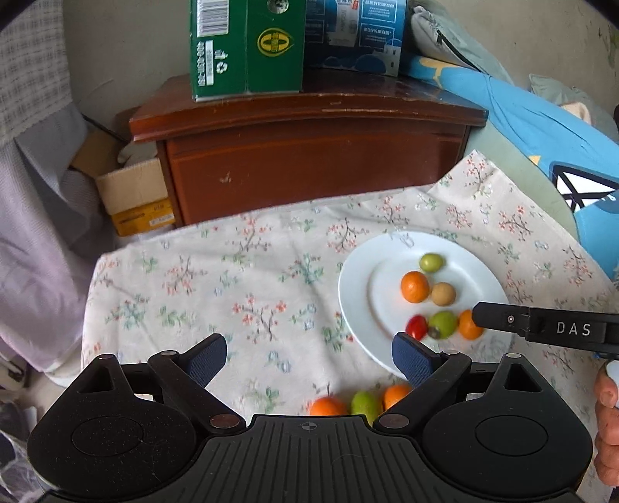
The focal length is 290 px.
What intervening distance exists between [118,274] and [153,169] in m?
0.188

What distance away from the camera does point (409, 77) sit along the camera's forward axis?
0.477 meters

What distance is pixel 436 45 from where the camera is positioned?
0.365 metres

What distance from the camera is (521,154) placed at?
0.312 metres

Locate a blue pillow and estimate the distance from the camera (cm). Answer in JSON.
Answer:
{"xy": [541, 128], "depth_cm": 26.4}

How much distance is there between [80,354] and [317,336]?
51.7 cm

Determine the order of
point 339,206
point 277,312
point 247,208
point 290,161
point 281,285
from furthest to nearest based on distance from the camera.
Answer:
point 339,206 → point 247,208 → point 290,161 → point 281,285 → point 277,312

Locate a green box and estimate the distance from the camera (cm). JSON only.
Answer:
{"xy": [247, 46], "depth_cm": 21.1}

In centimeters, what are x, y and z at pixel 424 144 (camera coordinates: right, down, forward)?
(16.7, -18.1, 37.4)

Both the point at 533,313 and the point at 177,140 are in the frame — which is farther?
the point at 177,140

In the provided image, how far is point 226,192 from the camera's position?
0.335 meters

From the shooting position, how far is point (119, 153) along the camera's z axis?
496 mm

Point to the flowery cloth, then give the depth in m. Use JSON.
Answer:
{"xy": [217, 294], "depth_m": 0.293}

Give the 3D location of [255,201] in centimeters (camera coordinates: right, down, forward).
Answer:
(-7.0, -8.6, 36.0)

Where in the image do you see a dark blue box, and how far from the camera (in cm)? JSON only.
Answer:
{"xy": [355, 35], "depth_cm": 40.3}

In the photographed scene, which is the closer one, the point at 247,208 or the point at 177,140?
the point at 177,140

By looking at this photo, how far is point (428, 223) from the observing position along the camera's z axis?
39.0 centimetres

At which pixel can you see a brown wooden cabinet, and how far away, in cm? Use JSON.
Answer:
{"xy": [310, 170], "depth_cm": 35.2}

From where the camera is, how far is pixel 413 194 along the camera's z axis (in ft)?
1.368

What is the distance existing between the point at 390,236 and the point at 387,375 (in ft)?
0.574

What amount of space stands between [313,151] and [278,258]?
13.7 cm

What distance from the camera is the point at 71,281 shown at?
357mm
